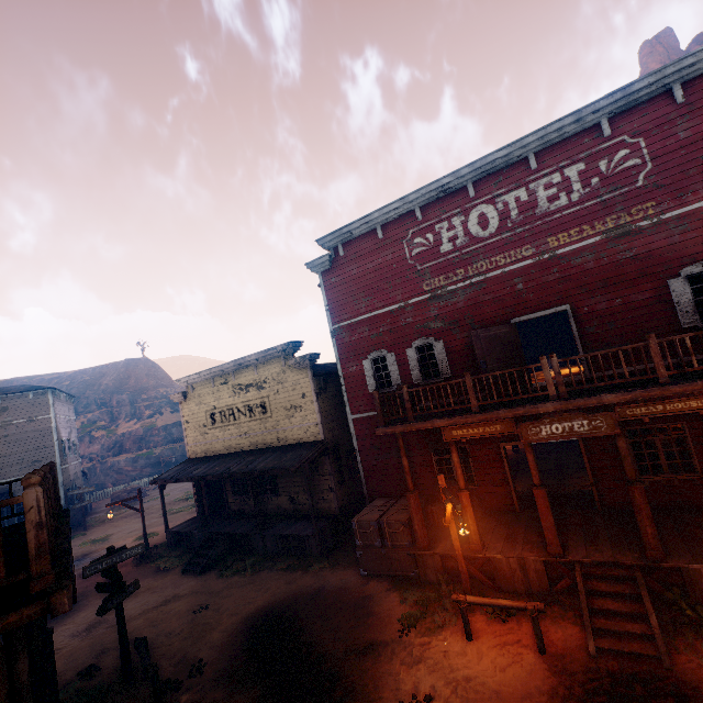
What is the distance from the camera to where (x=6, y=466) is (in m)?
25.0

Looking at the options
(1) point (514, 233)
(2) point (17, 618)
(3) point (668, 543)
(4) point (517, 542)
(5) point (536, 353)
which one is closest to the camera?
(2) point (17, 618)

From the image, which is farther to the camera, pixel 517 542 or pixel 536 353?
pixel 536 353

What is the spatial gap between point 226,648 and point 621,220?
54.3 ft

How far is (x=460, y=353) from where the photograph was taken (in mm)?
12773

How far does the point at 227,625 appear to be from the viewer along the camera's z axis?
10.7 metres

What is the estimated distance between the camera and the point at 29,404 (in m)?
26.3

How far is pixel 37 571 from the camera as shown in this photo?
3463 mm

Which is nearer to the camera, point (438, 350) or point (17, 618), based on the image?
point (17, 618)

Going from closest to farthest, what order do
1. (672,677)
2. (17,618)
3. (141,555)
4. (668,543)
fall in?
(17,618) < (672,677) < (668,543) < (141,555)

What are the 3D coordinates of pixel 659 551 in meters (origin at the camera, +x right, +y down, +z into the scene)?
(6.91, 4.49, 7.88)

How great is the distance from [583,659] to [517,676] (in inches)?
53.8

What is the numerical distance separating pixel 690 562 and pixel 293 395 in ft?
45.0

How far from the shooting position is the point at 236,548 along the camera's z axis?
16031 millimetres

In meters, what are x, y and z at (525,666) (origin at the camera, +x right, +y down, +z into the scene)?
(3.51, 6.35, 7.09)

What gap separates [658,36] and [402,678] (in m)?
110

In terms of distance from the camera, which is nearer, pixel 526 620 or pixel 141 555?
pixel 526 620

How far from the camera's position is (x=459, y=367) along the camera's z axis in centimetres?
1279

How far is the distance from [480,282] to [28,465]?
32842 mm

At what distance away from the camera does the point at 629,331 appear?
10.3 m

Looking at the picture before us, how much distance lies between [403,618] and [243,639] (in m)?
4.59

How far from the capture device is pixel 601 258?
10625 mm

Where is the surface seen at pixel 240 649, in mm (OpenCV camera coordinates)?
(-3003, 8034, 9469)
